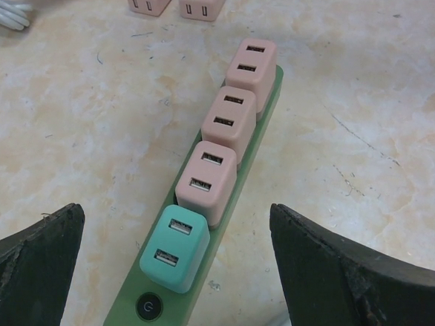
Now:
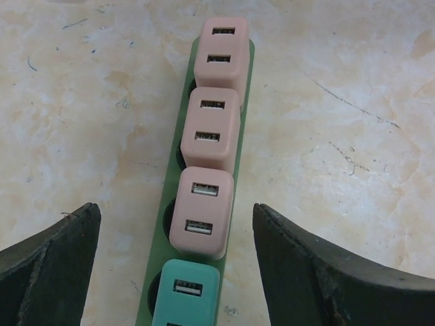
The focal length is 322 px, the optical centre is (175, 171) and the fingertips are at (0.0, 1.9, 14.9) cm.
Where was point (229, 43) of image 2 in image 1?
[257, 58]
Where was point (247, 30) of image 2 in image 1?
[275, 51]
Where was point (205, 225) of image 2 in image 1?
[205, 185]
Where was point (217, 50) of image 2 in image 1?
[247, 62]
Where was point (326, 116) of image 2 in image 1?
[336, 143]
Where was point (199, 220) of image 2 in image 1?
[202, 180]
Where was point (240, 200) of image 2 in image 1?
[244, 197]
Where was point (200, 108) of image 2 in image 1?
[224, 101]
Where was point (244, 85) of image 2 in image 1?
[266, 96]
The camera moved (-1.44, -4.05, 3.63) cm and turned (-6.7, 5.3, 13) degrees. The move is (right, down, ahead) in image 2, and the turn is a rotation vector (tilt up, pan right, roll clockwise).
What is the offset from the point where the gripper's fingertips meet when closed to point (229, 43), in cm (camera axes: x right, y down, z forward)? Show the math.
Match in image 1: (257, 58)
Lens distortion: small
Corrected for the turn = (257, 58) rotated by (6.7, -5.3, -13) degrees = (197, 3)
Parallax in y = 3 - 43 = -40 px
Pixels from centre = 3 - 171 = -168 px
Depth = (focal length * move down - pixels from centre * move ahead) / parallax = (322 * (-4.05) - (-168) * 3.63) / (-40) = (-1304.1 - (-609.84)) / (-40) = -694.26 / (-40) = 17.4 cm
Right of the camera = (x - centre x) * depth / focal length = (229 - 175) * 17.4 / 322 = 2.9 cm
Down from the camera = (y - centre y) * depth / focal length = (43 - 171) * 17.4 / 322 = -6.9 cm
From the fingertips = (right, down, depth) - fingertips = (2.9, -6.9, 17.4) - (0.0, 1.9, 14.9) = (2.9, -8.8, 2.5) cm
Between the fingers? no
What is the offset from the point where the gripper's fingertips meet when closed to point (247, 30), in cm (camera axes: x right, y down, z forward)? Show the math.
Match in image 1: (275, 51)
Lens distortion: small
Corrected for the turn = (275, 51) rotated by (6.7, -5.3, -13) degrees = (213, -8)
Parallax in y = -8 - 30 = -38 px
Pixels from centre = -8 - 171 = -179 px
Depth = (focal length * move down - pixels from centre * move ahead) / parallax = (322 * (-4.05) - (-179) * 3.63) / (-38) = (-1304.1 - (-649.77)) / (-38) = -654.33 / (-38) = 17.2 cm
Right of the camera = (x - centre x) * depth / focal length = (247 - 175) * 17.2 / 322 = 3.8 cm
Down from the camera = (y - centre y) * depth / focal length = (30 - 171) * 17.2 / 322 = -7.5 cm
From the fingertips = (right, down, depth) - fingertips = (3.8, -7.5, 17.2) - (0.0, 1.9, 14.9) = (3.8, -9.4, 2.3) cm
Between the fingers? no
